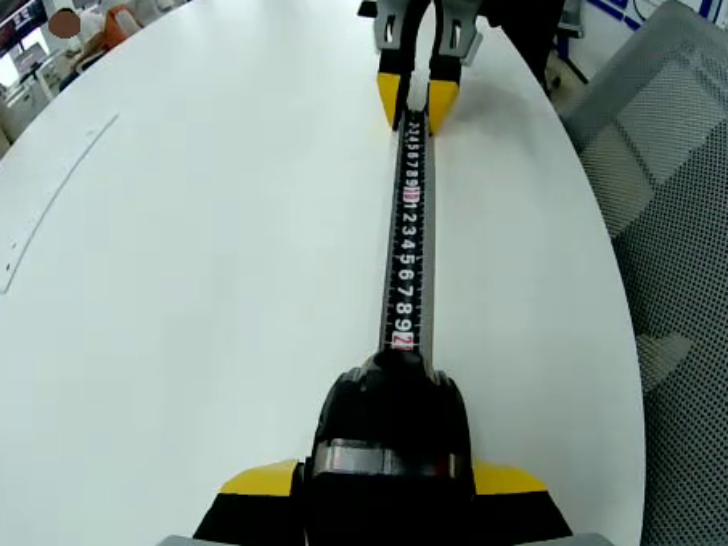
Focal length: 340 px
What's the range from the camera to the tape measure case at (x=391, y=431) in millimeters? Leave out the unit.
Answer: 84
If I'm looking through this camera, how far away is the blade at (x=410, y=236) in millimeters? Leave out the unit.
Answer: 202
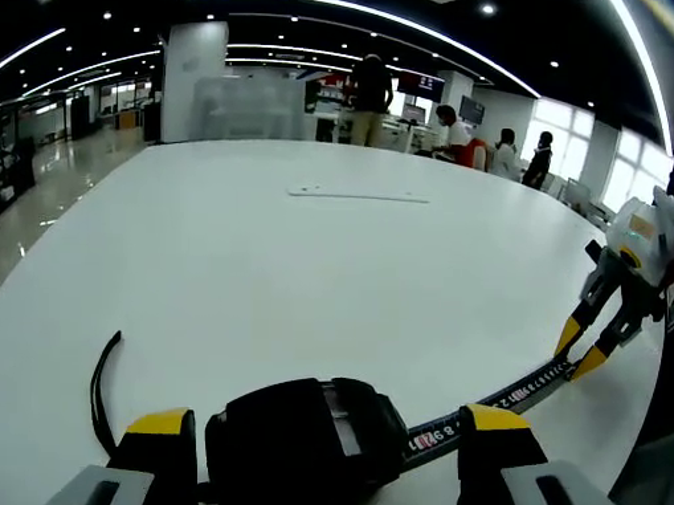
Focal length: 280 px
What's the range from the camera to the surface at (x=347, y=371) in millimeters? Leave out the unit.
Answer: 190
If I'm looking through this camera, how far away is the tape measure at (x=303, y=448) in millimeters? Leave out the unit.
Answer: 70
